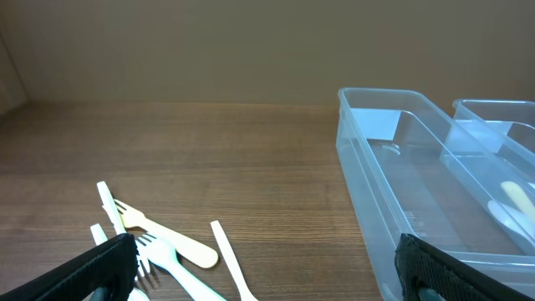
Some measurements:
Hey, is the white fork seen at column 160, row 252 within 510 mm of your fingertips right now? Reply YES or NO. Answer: YES
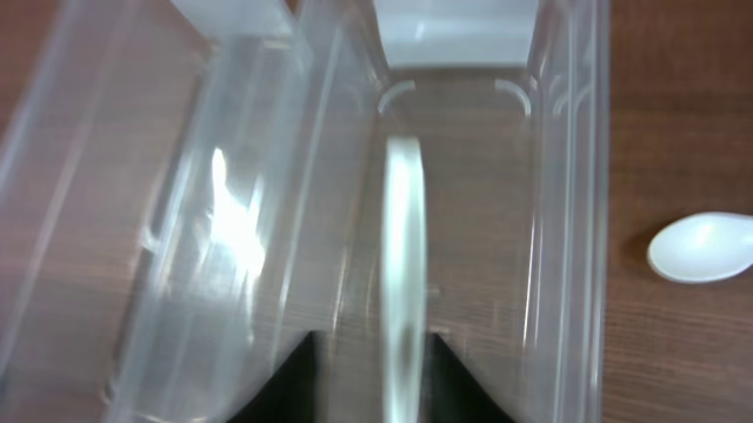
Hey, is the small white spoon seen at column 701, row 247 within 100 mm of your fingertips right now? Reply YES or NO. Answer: NO
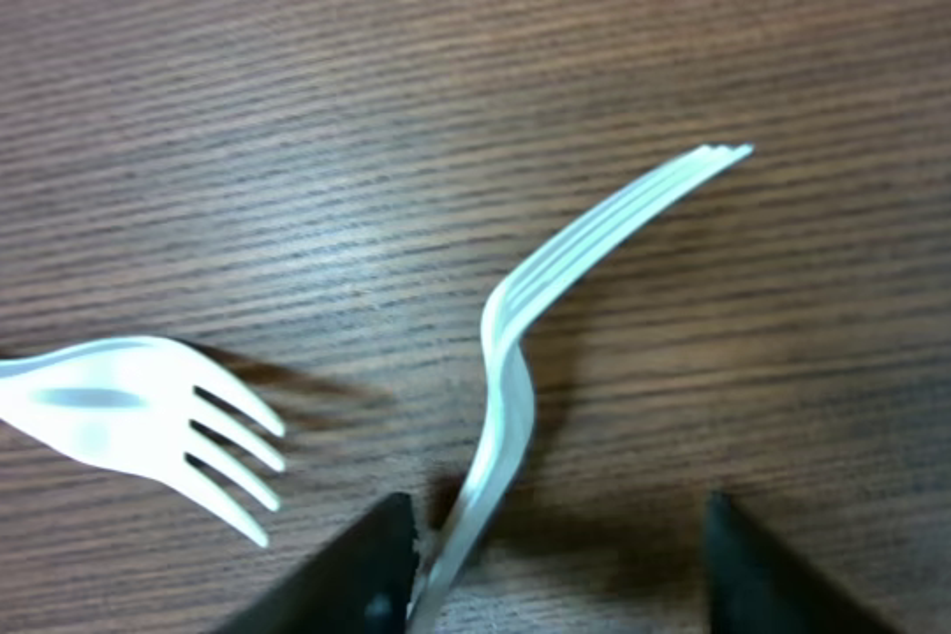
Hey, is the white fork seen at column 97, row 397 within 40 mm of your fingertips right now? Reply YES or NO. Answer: NO
